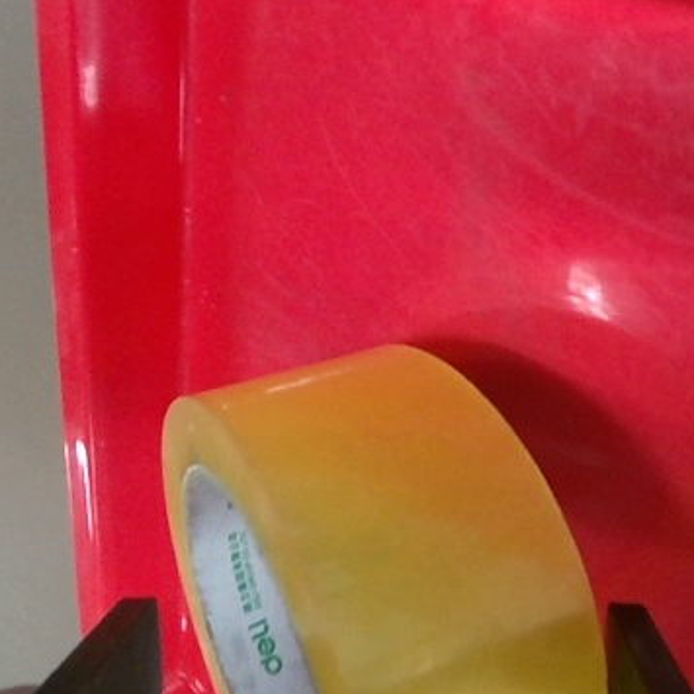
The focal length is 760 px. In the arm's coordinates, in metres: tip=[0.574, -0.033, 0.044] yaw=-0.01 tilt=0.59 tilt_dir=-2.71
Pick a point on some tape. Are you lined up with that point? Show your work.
Tape: pixel (393, 610)
Going straight down, the gripper lands at: (485, 521)
Error right in the image ≈ 0.021 m (measured parallel to the ground, though from here the point appears left of the landing spot)
Error up in the image ≈ 0.033 m (measured parallel to the ground, though from here the point appears below the landing spot)
Image right, in the arm's axes = (cos(yaw), sin(yaw)) = (cos(-0.01), sin(-0.01)) = (1.000, -0.010)
Image up, in the arm's axes = (-sin(yaw), cos(yaw)) = (0.010, 1.000)
Move = error right * image right + error up * image up = 0.021 * (1.000, -0.010) + 0.033 * (0.010, 1.000) = (0.021, 0.033) m
New position = tip + move = (0.574, -0.033) + (0.021, 0.033) = (0.595, 0.000) m
Distance to move = sqrt(0.021^2 + 0.033^2) = 0.039 m
Lined up (within 0.02 m)? 0.039 >= 0.02, so no
